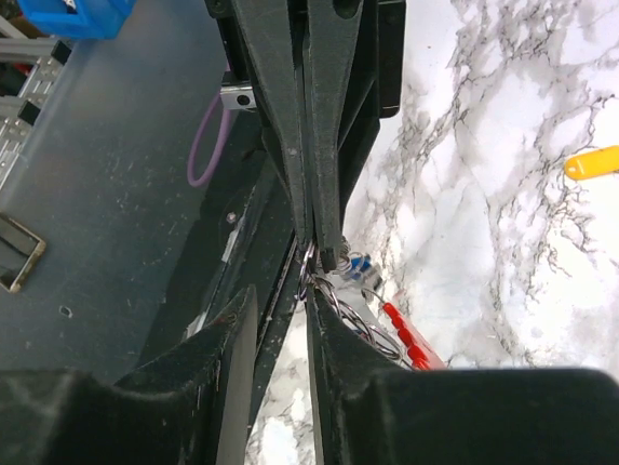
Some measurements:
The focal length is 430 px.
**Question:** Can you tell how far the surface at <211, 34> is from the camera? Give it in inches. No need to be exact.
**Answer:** Its depth is about 23in.

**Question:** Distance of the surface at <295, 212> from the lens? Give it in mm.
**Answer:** 135mm or so.

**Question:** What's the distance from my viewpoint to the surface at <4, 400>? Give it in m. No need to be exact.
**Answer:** The camera is 0.03m from the surface at <4, 400>.

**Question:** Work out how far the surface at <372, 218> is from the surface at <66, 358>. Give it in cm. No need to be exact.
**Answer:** It comes to 39cm.

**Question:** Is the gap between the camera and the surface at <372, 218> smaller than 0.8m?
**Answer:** yes

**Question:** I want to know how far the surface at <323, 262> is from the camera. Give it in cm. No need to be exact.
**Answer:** Its depth is about 14cm.

